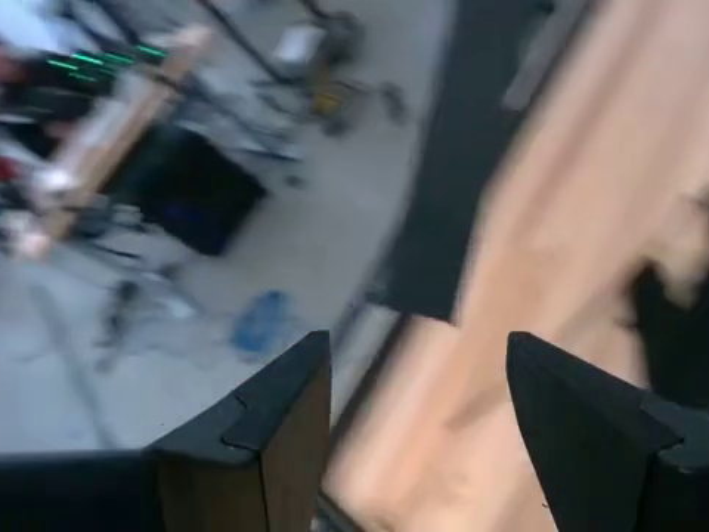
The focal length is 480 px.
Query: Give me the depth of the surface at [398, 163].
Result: Estimated at 2.1 meters.
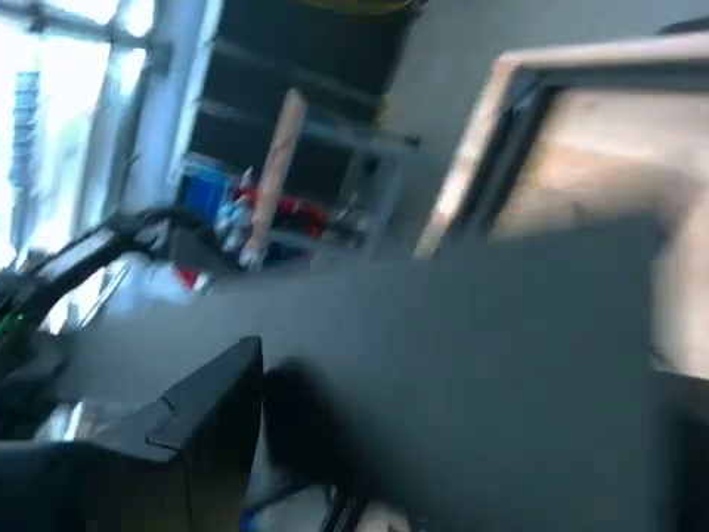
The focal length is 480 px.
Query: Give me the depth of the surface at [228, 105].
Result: Estimated at 4.0 meters.
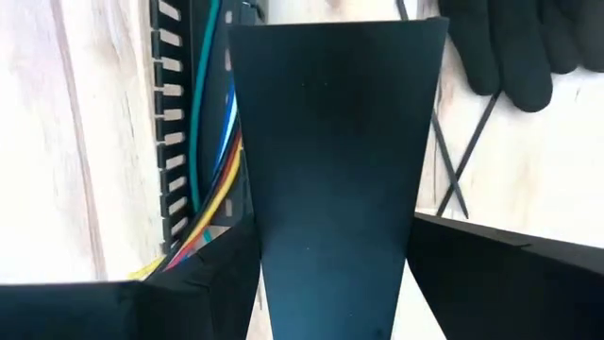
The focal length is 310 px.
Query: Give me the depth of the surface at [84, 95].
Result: Estimated at 0.2 meters.
